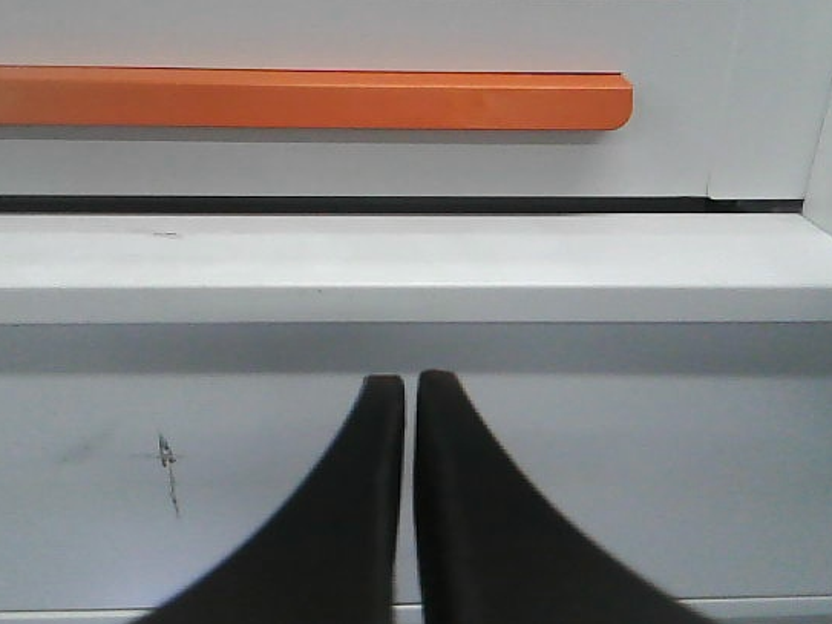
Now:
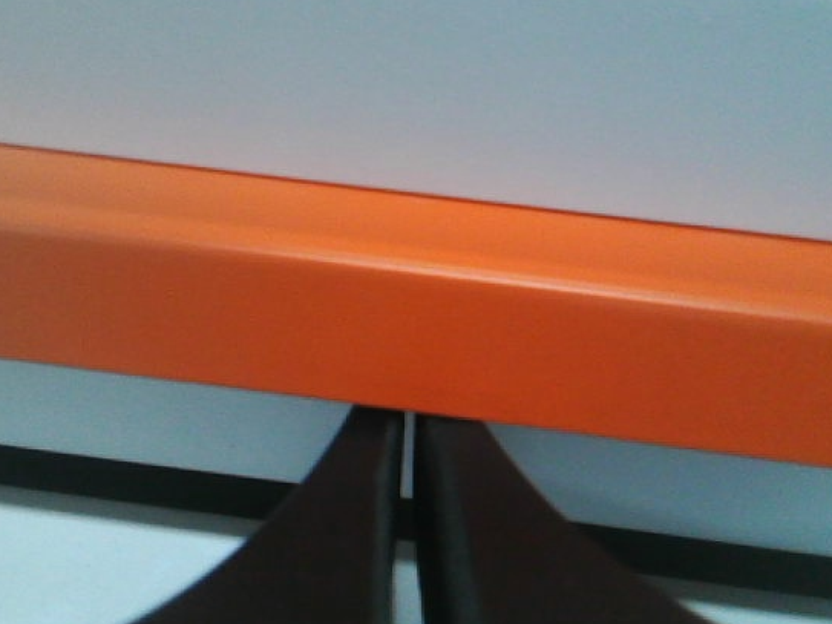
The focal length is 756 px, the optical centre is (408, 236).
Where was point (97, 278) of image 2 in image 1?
[214, 90]
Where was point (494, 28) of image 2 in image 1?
[332, 1]
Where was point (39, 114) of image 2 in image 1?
[182, 42]
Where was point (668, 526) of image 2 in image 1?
[427, 196]
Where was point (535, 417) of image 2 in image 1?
[358, 116]
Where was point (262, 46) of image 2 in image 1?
[259, 12]
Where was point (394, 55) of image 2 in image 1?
[302, 12]
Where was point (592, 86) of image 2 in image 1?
[365, 17]
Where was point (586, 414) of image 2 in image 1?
[373, 113]
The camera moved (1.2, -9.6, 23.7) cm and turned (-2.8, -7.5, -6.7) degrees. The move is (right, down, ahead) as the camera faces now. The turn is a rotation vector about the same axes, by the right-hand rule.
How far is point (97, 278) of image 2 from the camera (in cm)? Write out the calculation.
In image 1: (214, 90)
Lens distortion: small
Corrected for the turn = (214, 90) rotated by (2.8, 7.5, 6.7) degrees = (335, 39)
Parallax in y = 39 − 278 = -239 px
Pixels from centre = 39 − 236 = -197 px
Depth = (focal length × move down − pixels from centre × move ahead) / parallax = (756 × (-9.6) − (-197) × 23.7) / (-239) = (-7257.6 − (-4668.9)) / (-239) = -2588.7 / (-239) = 10.8 cm
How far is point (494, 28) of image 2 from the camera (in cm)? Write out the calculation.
In image 1: (332, 1)
Lens distortion: small
Corrected for the turn = (332, 1) rotated by (2.8, 7.5, 6.7) degrees = (461, -41)
Parallax in y = -41 − 28 = -69 px
Pixels from centre = -41 − 236 = -277 px
Depth = (focal length × move down − pixels from centre × move ahead) / parallax = (756 × (-9.6) − (-277) × 23.7) / (-69) = (-7257.6 − (-6564.9)) / (-69) = -692.7 / (-69) = 10.0 cm
